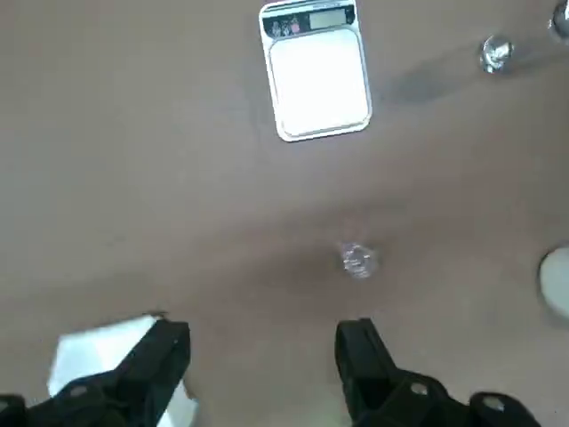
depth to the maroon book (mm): No maroon book visible
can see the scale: Yes
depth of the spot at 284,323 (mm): 619
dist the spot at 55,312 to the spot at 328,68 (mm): 617
